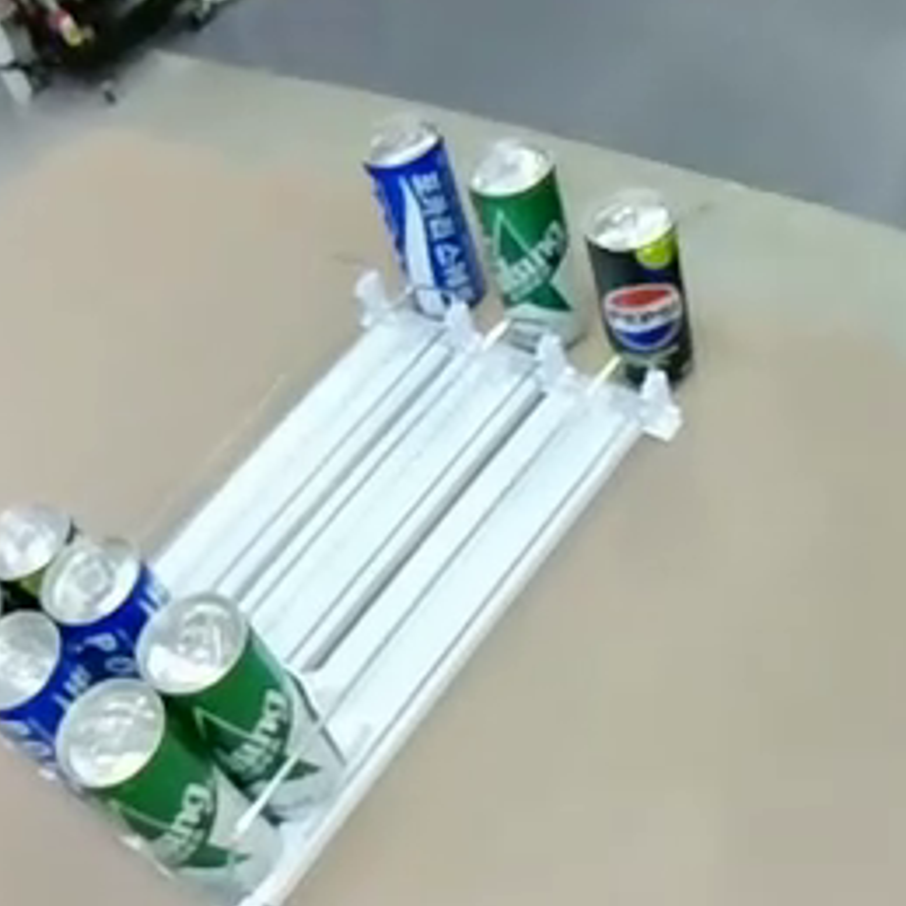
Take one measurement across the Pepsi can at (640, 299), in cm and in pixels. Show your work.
Real span ≈ 10.3 cm
Edges: (626, 194), (650, 368)
Span in the image = sqrt((650 - 626)^2 + (368 - 194)^2) = 176 px
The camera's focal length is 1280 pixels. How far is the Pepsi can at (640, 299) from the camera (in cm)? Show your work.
Depth = focal length * real span / span in the image = 1280 * 10.3 / 176 = 74.9 cm
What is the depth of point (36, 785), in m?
0.674
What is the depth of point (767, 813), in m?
0.595
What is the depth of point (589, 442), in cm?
74.1
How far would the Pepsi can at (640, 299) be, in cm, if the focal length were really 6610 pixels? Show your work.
Depth = focal length * real span / span in the image = 6610 * 10.3 / 176 = 386.8 cm
